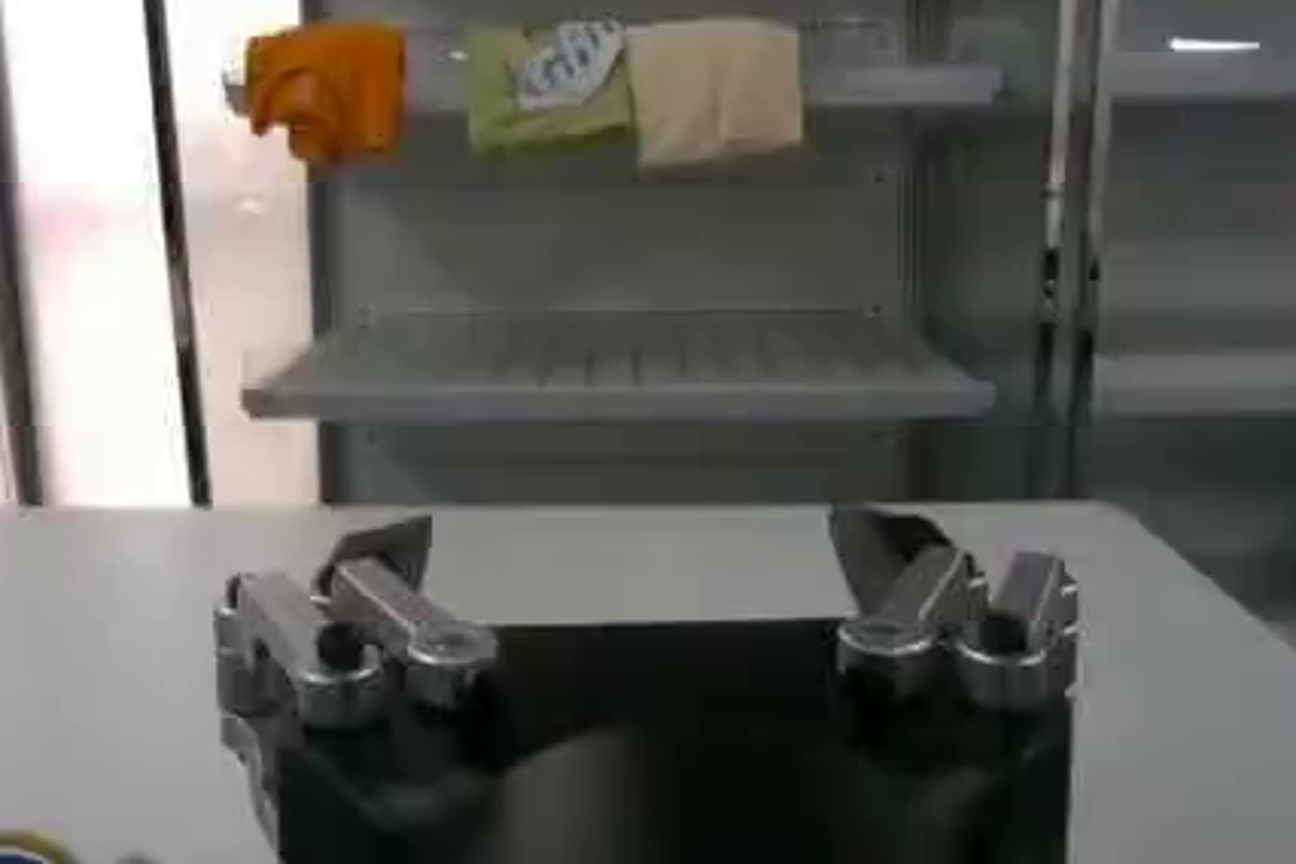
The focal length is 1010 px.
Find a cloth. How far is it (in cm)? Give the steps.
Location: (713, 68)
Edges: (635, 97), (801, 84)
Size in the image = sqrt((801 - 635)^2 + (97 - 84)^2) = 167 px
True size: about 19.0 cm
Distance = focal length * true size / size in the image = 1010 * 19.0 / 167 = 114.9 cm
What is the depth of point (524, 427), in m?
1.58
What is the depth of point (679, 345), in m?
1.38
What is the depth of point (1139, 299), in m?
1.51
